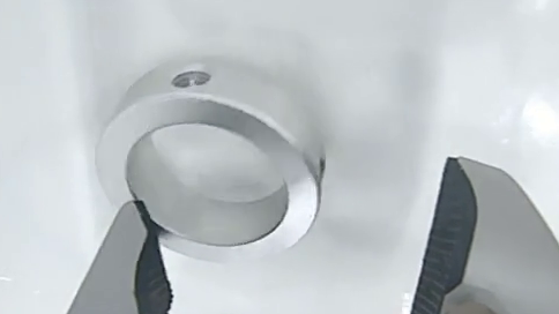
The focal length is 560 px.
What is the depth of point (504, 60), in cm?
11.6
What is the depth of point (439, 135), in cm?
13.1
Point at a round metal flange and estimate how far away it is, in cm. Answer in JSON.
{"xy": [209, 95], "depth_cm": 11.7}
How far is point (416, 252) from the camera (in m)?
0.160
